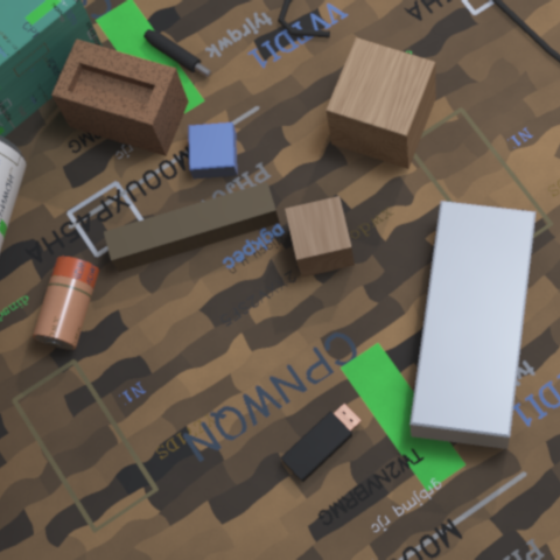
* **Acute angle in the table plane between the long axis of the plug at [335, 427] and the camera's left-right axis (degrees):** 42 deg
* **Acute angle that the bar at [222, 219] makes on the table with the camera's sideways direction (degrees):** 16 deg
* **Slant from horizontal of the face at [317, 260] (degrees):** 89 deg
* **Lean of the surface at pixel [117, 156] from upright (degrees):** 90 deg
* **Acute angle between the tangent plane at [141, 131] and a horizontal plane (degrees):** 90 deg
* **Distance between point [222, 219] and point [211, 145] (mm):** 52 millimetres
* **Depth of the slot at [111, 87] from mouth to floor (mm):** 9 millimetres
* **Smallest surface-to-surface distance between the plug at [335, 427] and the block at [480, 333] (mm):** 30 millimetres
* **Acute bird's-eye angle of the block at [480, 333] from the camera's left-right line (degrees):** 81 deg
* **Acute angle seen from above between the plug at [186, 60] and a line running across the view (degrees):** 37 deg
